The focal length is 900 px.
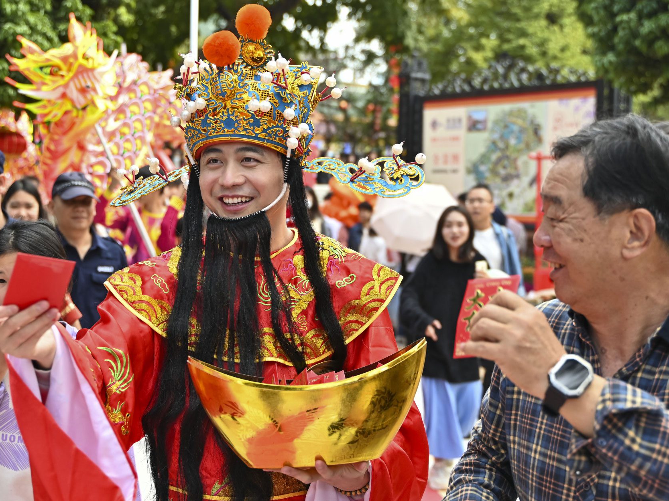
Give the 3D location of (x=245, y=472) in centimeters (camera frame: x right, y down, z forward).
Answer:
(-21, 54, 217)

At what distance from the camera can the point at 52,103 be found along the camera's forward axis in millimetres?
5797

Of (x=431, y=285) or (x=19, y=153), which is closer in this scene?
(x=431, y=285)

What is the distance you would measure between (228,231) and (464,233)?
355 cm

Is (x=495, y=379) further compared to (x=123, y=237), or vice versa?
(x=123, y=237)

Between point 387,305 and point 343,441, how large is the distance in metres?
0.62

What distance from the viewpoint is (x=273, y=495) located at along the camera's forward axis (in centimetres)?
220

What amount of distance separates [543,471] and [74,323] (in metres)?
1.89

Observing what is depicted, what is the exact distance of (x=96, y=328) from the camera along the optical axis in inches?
85.0

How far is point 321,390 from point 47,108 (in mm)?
4642

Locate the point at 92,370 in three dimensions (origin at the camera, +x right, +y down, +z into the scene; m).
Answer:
(-0.53, 0.26, 1.94)

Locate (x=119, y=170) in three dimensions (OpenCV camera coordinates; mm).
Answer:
(-619, -229, 2564)

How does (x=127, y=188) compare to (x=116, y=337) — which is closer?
(x=116, y=337)

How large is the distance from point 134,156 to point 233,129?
12.1 ft

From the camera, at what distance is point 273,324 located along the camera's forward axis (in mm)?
2268

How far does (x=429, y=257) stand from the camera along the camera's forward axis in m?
5.83

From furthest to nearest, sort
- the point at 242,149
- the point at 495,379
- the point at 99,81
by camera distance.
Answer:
the point at 99,81 > the point at 242,149 > the point at 495,379

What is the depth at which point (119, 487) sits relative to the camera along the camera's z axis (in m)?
1.81

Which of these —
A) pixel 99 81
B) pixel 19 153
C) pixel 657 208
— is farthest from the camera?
pixel 19 153

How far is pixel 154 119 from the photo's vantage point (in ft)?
21.7

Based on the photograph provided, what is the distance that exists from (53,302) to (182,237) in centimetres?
77

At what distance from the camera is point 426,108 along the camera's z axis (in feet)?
39.8

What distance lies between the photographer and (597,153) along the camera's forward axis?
5.50ft
